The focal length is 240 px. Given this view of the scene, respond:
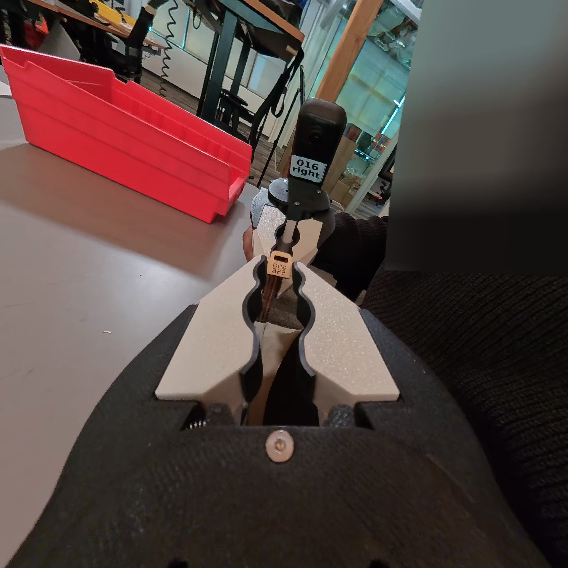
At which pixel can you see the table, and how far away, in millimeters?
(77, 276), 219 millimeters

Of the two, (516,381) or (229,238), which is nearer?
(516,381)

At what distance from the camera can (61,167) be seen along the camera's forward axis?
1.071 ft

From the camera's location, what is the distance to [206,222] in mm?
390

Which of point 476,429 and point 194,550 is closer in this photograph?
point 194,550

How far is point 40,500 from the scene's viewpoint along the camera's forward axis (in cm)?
12.0

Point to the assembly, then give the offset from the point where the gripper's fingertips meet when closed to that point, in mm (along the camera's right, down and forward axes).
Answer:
(269, 296), offset (-11, 24, 29)

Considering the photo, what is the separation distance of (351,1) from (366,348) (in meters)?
5.558

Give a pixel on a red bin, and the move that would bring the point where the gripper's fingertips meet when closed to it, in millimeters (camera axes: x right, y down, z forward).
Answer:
[123,138], offset (-213, -178, 163)

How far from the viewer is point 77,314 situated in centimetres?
19.5

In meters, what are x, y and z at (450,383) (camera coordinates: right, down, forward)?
(0.128, 0.076, 0.183)

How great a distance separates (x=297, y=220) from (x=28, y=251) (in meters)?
0.255

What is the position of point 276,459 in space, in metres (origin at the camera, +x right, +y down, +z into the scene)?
(-0.002, 0.037, 0.050)

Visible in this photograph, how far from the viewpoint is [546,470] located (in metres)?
0.127

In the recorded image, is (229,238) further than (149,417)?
Yes

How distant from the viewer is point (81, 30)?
95.46 inches

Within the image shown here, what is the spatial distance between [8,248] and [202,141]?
0.388 m

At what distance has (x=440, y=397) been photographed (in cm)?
6.4

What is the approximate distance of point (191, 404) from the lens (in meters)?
0.062

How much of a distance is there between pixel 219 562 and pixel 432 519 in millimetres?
36
